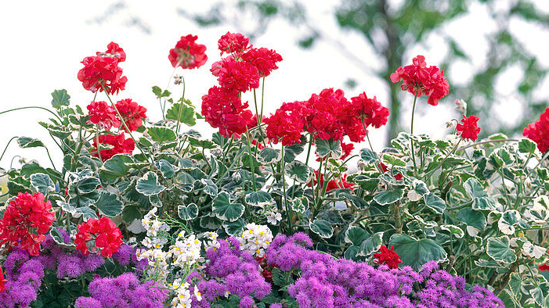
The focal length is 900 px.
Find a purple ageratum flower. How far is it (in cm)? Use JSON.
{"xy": [120, 299], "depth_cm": 118.0}
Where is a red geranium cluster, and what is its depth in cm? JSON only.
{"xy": [326, 119], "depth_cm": 129.0}
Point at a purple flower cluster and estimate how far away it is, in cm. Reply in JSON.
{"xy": [383, 302], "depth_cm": 119.7}
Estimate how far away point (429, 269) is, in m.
1.24
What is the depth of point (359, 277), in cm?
121.2
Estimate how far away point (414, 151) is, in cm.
137.8
